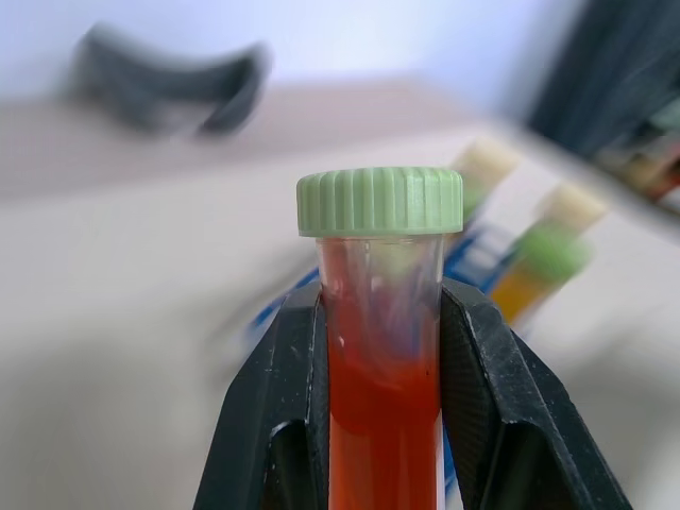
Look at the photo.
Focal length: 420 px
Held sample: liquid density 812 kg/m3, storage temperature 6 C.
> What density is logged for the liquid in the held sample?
The logged liquid density is 812 kg/m3.
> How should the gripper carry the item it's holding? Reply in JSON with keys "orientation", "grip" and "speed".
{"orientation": "upright", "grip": "firm but not crushing", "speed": "slow and smooth"}
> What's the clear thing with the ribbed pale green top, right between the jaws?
a capped plastic tube
> Range to the spot at pixel (x=311, y=182)? Reply in plain English.
0.086 m.
> i need the depth for the spot at pixel (x=375, y=284)
Reply in plain English.
The spot at pixel (x=375, y=284) sits about 0.079 m away.
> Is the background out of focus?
Yes, everything behind the gripper is blurred.
